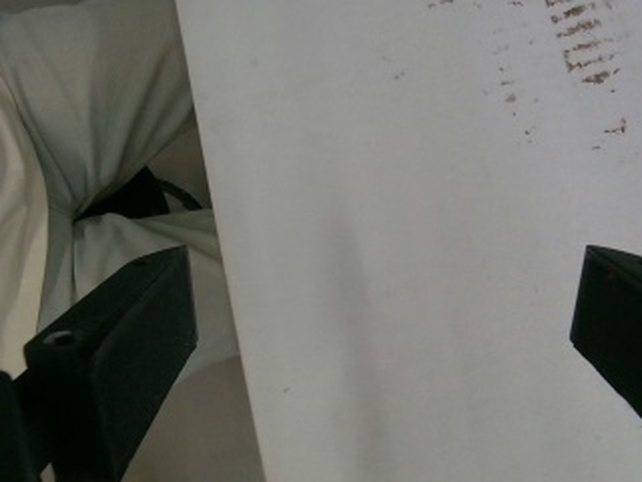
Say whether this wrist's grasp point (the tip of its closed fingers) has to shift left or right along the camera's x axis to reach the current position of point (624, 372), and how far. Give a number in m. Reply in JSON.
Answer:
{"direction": "right", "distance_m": 0.043}

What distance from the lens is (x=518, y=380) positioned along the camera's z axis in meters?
0.229

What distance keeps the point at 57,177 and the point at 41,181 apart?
0.110ft

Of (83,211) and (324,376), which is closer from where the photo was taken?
(324,376)

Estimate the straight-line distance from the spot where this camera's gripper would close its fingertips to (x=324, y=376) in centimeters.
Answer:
14.0

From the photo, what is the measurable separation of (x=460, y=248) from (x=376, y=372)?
83 millimetres

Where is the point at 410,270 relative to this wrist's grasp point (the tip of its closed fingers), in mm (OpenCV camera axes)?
(35, 10, 129)

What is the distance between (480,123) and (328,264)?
4.77 inches

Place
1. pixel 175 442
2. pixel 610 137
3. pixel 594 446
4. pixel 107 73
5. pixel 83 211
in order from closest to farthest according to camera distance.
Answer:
pixel 594 446
pixel 610 137
pixel 107 73
pixel 83 211
pixel 175 442

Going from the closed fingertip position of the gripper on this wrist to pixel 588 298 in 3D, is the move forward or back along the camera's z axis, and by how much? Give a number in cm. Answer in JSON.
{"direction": "back", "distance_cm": 2.3}

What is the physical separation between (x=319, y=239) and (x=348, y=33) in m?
0.127

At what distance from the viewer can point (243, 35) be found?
26.5cm

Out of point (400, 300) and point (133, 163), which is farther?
point (133, 163)

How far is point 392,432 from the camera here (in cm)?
22.8

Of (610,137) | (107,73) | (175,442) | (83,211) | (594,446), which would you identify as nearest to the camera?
(594,446)

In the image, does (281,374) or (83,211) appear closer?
(281,374)

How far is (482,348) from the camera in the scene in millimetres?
233

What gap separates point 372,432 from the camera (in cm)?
22.9

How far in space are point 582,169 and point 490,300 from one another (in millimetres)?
94

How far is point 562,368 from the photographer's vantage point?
9.01 inches

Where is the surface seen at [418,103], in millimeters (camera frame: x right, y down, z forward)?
(58, -81, 254)

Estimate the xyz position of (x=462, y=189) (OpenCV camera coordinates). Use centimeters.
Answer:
(8.1, -2.9, 24.6)

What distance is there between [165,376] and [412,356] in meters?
0.174

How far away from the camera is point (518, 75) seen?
9.99 inches

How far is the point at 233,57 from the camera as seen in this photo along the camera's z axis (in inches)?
10.38

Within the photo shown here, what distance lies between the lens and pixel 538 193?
0.798 ft

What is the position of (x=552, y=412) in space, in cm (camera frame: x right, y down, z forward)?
(12.4, 9.2, 22.6)
